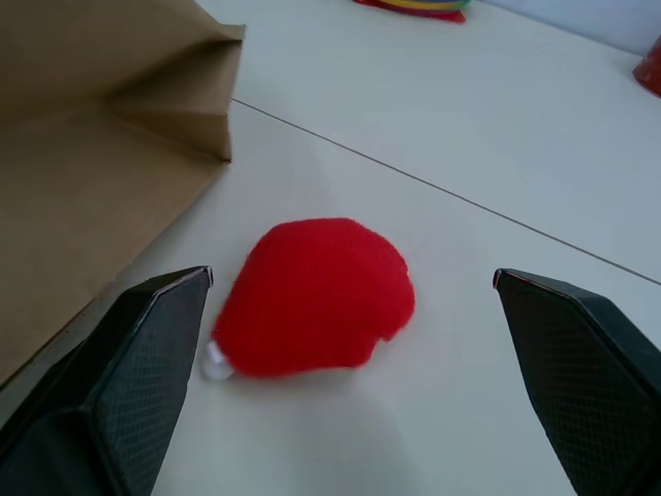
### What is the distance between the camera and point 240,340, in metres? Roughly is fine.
~0.14 m.

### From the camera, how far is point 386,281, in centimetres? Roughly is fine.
~15 cm.

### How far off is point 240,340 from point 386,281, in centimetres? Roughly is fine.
~6 cm.

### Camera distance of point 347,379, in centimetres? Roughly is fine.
~15 cm.

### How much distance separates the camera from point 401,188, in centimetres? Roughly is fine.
~24 cm.

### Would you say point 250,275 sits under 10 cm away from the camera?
No.

